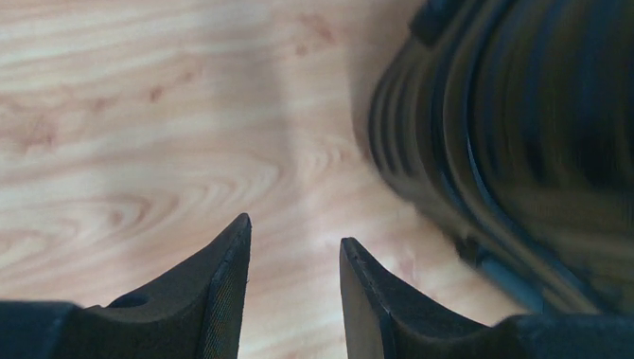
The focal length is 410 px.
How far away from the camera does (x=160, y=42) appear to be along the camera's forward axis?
0.24m

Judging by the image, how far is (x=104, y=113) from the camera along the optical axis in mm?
234

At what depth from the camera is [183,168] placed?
0.817ft

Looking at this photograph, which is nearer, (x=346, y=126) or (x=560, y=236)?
(x=560, y=236)

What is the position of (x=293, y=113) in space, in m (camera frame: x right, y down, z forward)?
(-0.016, -0.043, 0.269)

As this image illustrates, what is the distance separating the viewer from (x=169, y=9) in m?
0.24

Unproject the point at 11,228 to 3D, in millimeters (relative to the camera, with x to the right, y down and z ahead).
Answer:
(-172, 28, 221)

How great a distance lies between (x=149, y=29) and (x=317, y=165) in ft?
0.43

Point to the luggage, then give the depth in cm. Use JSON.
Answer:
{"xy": [546, 120], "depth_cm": 13.2}

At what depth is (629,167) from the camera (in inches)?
4.42

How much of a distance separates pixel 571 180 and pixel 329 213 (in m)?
0.17

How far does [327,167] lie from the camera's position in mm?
278

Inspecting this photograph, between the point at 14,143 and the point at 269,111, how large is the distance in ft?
0.48

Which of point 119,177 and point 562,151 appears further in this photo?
point 119,177

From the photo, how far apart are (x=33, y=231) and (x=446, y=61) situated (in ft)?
0.78

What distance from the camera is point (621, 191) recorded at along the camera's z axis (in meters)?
0.12

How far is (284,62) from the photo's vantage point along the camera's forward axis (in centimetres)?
26.6
